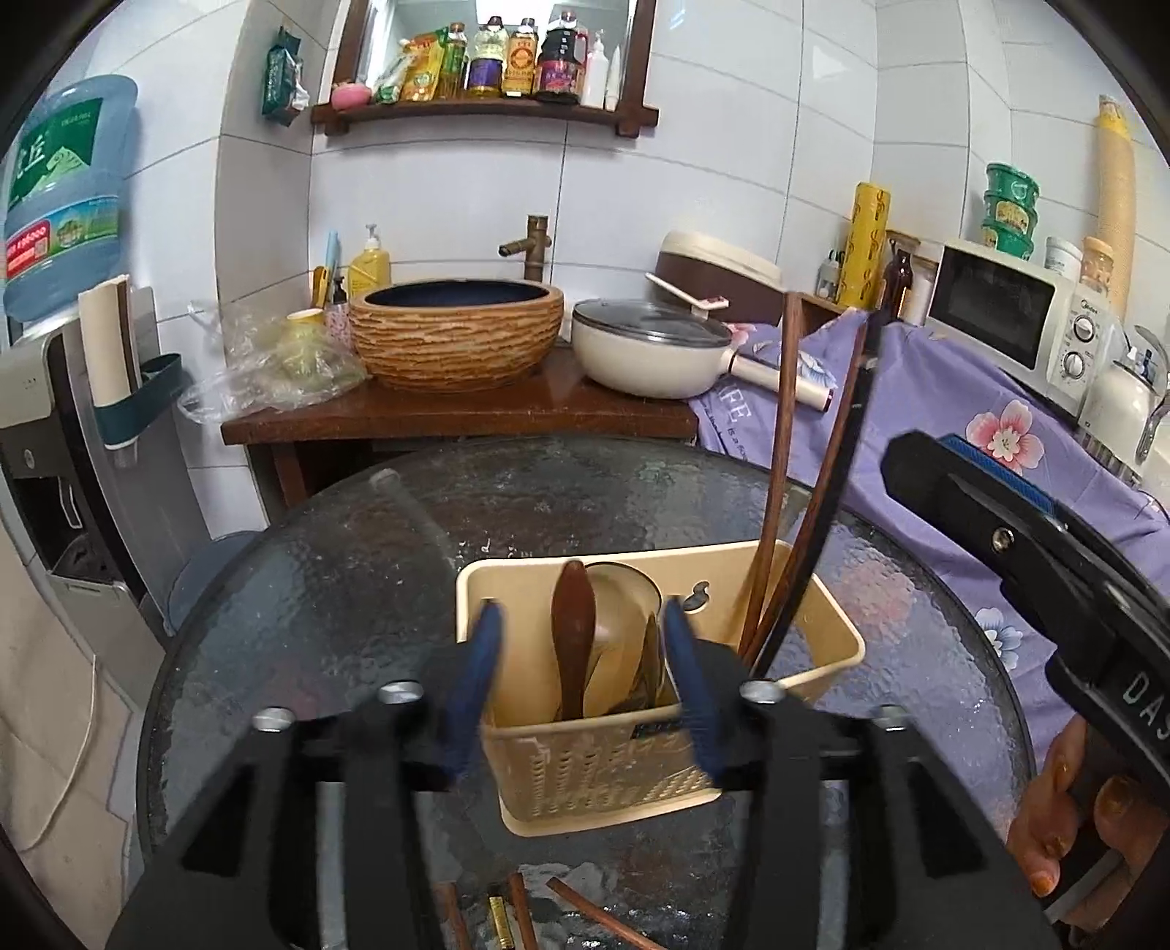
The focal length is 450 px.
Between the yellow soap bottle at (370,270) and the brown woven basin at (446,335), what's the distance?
0.422 metres
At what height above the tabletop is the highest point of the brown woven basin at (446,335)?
0.150 metres
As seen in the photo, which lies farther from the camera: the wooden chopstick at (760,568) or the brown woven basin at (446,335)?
The brown woven basin
